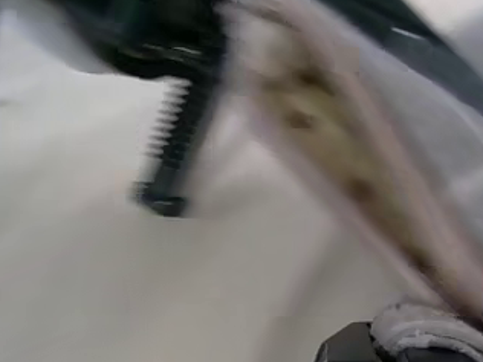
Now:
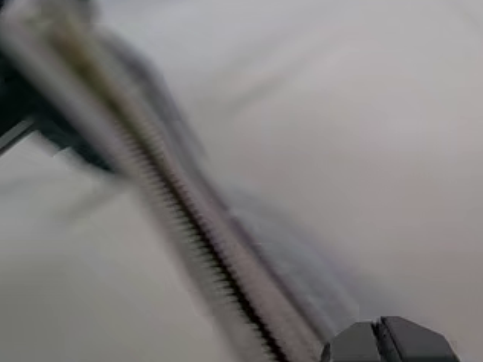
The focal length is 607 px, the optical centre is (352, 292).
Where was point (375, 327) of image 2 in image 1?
on the gripper
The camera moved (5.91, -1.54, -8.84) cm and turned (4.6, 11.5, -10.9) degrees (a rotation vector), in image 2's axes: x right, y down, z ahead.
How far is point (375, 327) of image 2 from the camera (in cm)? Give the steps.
In image 1: it moves with the camera, so can't triangulate
Depth: about 9.1 cm
